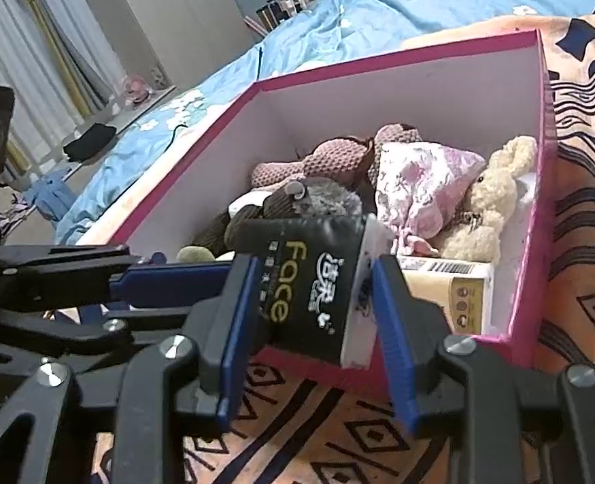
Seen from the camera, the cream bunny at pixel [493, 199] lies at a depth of 242 millimeters.
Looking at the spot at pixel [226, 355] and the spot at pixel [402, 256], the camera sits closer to the spot at pixel [226, 355].
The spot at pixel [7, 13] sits 1843 millimeters from the camera.
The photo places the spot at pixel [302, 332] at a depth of 128 millimeters.
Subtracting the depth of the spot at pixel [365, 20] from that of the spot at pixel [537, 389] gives -1036 millimeters.
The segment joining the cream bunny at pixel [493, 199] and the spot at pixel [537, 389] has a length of 196 millimeters.
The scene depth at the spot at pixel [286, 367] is 276 millimeters.
